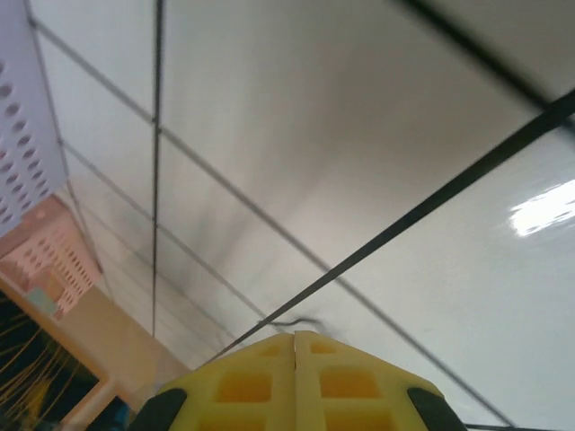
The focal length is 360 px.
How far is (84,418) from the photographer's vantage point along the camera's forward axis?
2.124 feet

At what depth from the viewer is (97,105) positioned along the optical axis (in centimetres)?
17.5

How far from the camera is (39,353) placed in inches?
26.24

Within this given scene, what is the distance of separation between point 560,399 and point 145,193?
216mm

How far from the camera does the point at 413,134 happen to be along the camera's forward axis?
8.7 cm

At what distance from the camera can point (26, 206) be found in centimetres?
25.9

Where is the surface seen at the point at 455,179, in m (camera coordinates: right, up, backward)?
(0.042, 0.010, -0.088)

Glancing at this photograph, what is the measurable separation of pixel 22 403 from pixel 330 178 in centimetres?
78.8

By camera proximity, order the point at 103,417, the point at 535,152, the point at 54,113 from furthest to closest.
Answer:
the point at 103,417 → the point at 54,113 → the point at 535,152

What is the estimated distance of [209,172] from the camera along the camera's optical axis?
0.509 ft

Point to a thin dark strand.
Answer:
[292, 321]

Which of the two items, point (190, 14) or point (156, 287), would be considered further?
point (156, 287)

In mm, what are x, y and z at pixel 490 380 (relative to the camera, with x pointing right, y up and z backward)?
(78, -62, -135)

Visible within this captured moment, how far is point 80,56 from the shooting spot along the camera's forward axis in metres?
0.154

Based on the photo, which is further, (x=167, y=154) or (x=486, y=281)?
(x=167, y=154)

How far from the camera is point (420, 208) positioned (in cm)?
10.1

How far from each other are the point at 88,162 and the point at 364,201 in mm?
207

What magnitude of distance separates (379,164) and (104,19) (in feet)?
0.368
